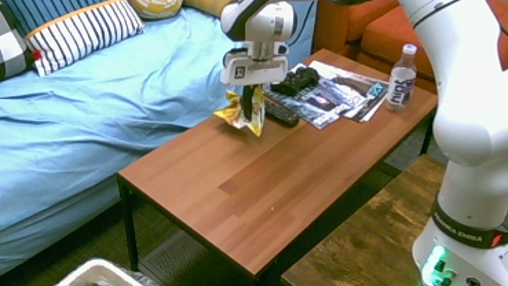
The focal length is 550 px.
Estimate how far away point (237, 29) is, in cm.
123.2
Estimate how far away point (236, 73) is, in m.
1.374
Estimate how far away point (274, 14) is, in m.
1.259
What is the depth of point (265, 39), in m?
1.277
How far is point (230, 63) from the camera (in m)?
1.357
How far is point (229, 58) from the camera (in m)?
1.365
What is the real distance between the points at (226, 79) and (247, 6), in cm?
23.7
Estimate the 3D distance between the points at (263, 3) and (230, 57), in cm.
24.9
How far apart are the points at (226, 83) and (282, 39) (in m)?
0.183
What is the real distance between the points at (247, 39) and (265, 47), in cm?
12.1
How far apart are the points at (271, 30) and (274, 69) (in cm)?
19.9
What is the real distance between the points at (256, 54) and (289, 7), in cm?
15.3
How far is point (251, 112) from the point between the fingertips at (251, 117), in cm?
2.4
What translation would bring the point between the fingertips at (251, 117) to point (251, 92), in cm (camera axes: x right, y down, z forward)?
-0.2, -6.5, -3.9
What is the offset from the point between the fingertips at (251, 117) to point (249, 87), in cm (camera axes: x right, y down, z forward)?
-0.6, -8.0, -4.7
